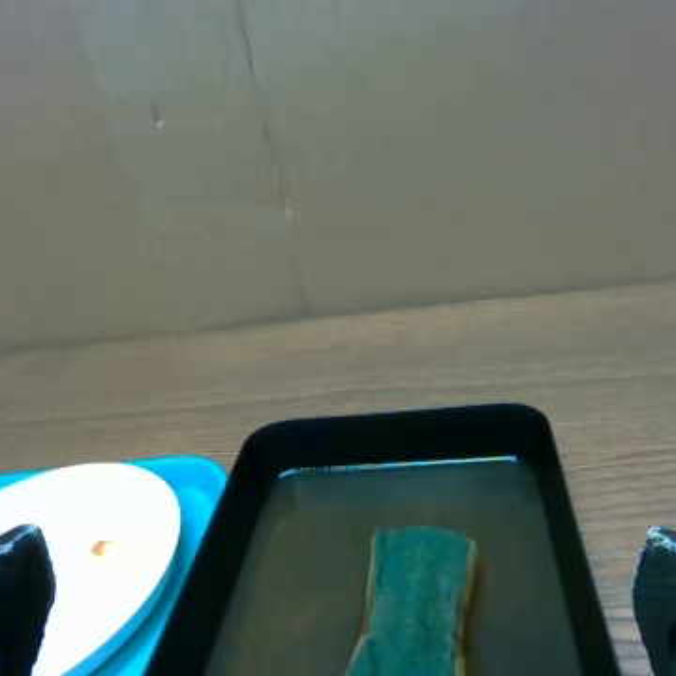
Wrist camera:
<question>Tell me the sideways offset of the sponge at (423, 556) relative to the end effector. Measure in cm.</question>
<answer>right 3.9cm</answer>
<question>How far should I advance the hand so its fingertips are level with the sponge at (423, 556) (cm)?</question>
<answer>~15.0cm</answer>
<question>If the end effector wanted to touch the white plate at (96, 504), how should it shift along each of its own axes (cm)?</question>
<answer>left 16.4cm, down 19.9cm, forward 24.8cm</answer>
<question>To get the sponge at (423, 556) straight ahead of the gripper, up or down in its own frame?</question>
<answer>down</answer>
